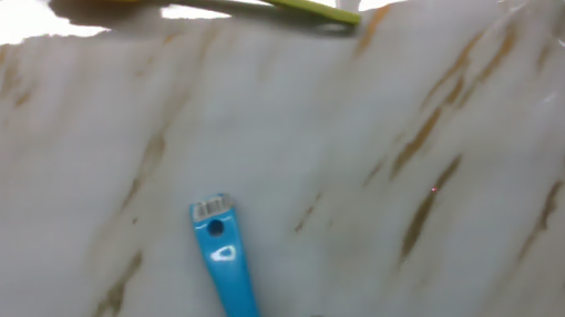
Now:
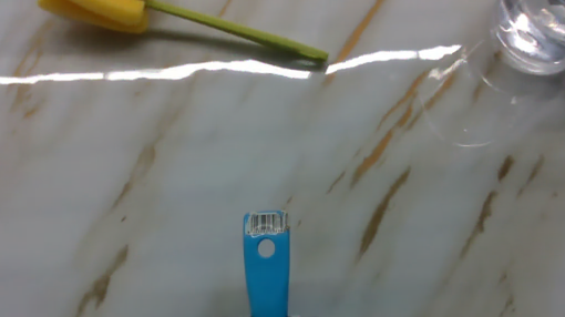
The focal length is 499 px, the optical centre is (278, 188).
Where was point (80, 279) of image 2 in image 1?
[89, 291]
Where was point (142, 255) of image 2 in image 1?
[155, 262]
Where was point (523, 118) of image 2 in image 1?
out of view
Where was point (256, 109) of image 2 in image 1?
[278, 87]
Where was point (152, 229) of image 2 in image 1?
[164, 233]
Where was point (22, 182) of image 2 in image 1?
[18, 182]
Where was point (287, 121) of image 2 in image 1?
[314, 101]
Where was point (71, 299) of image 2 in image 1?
[81, 313]
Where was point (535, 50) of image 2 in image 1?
out of view
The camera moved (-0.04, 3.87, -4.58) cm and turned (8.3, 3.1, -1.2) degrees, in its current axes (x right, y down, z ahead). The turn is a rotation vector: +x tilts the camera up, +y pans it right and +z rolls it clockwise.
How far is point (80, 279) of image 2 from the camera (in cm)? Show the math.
Match in image 1: (89, 291)
Lens distortion: small
With the camera's turn undone = (89, 291) rotated by (-8.3, -3.1, 1.2) degrees = (46, 368)
Parallax in y = 368 - 279 = 89 px
Pixels from centre = 368 - 188 = 180 px
Depth = (focal length * move down - pixels from centre * move ahead) / parallax = (499 * 3.87 - 180 * (-4.58)) / 89 = (1931.13 - (-824.4)) / 89 = 2755.53 / 89 = 31.0 cm
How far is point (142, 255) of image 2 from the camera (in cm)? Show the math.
Match in image 1: (155, 262)
Lens distortion: small
With the camera's turn undone = (155, 262) rotated by (-8.3, -3.1, 1.2) degrees = (119, 337)
Parallax in y = 337 - 255 = 82 px
Pixels from centre = 337 - 188 = 149 px
Depth = (focal length * move down - pixels from centre * move ahead) / parallax = (499 * 3.87 - 149 * (-4.58)) / 82 = (1931.13 - (-682.42)) / 82 = 2613.55 / 82 = 31.9 cm
